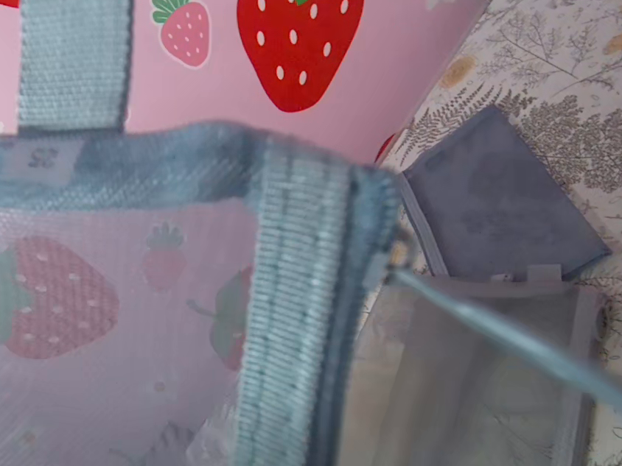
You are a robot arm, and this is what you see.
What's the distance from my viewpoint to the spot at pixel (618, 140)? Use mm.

496 millimeters

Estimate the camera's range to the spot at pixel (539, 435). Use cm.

39.5 centimeters

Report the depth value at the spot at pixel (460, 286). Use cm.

50.5 centimeters

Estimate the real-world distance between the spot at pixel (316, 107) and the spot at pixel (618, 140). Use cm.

33.5 centimeters

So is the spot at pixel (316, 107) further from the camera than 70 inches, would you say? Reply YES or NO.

NO

